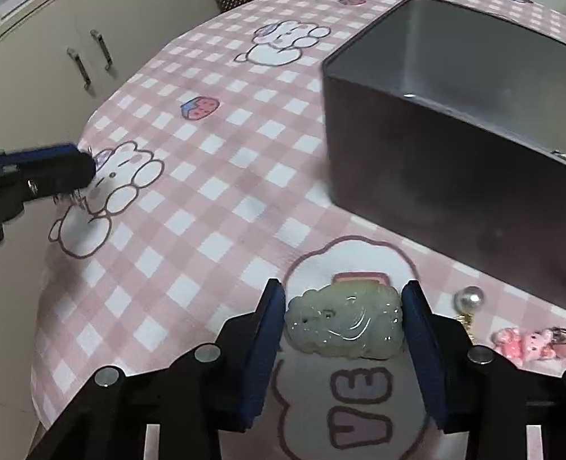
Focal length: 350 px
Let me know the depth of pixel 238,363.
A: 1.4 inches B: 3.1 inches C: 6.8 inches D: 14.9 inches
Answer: B
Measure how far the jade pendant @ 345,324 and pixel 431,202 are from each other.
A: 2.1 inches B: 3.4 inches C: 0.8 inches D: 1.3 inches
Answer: A
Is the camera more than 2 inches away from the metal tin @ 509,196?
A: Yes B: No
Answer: A
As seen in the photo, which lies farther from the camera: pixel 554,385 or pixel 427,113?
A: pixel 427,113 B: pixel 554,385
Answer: A
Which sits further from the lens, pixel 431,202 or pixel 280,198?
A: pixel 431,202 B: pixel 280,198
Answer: B
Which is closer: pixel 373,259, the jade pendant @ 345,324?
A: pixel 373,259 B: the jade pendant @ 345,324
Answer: B
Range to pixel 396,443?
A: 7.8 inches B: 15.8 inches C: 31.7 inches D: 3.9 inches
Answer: D
